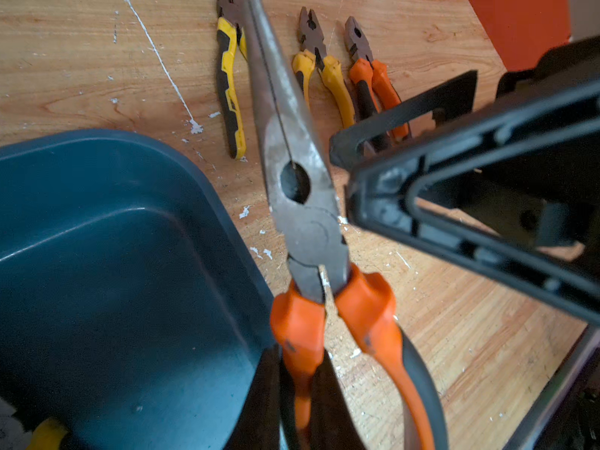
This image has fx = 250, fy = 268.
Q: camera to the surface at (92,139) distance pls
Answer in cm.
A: 11
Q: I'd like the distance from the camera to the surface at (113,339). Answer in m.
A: 0.15
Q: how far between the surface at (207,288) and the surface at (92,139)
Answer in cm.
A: 10
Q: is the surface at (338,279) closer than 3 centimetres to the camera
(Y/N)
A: N
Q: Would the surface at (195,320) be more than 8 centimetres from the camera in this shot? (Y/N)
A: Y
